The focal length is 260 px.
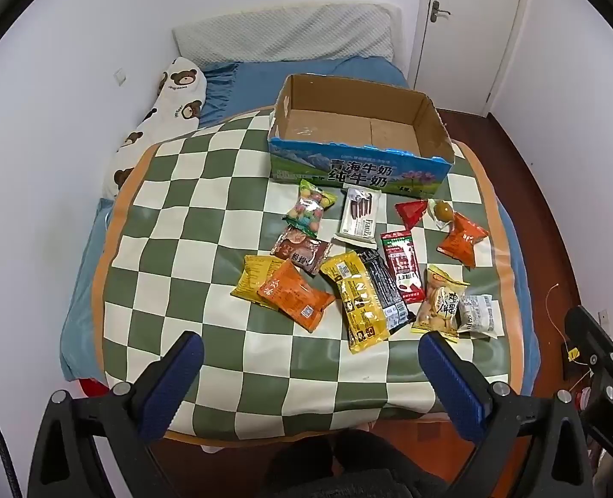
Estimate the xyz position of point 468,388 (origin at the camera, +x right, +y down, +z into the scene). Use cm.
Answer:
(5.5, 4.7, 6.8)

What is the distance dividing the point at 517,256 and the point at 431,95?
1929 mm

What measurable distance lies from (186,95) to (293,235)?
125.2 cm

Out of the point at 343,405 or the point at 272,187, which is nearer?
the point at 343,405

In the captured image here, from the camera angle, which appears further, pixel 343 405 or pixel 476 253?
pixel 476 253

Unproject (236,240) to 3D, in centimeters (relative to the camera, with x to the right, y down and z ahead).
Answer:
(-10.5, -1.3, 38.7)

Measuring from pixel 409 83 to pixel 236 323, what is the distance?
82.25 inches

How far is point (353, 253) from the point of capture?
1.249 ft

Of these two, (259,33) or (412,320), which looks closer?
(412,320)

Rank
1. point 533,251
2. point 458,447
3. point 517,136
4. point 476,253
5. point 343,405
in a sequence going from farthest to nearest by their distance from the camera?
point 517,136 > point 533,251 > point 458,447 > point 476,253 > point 343,405

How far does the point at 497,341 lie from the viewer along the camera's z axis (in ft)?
1.012

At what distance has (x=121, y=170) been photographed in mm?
836

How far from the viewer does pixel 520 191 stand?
4.576 feet

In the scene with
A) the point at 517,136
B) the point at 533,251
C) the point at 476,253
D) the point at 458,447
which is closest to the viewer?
the point at 476,253

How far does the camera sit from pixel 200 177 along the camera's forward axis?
0.434 m

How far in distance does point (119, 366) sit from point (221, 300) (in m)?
0.216

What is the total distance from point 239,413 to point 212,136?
0.497 metres

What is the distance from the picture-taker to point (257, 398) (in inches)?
11.80

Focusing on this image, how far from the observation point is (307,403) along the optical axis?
301mm

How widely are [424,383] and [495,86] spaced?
2.423 meters

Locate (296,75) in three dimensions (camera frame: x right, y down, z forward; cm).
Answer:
(-2.1, -34.9, 44.5)

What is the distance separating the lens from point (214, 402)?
293 mm

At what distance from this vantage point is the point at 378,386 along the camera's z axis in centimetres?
30.1
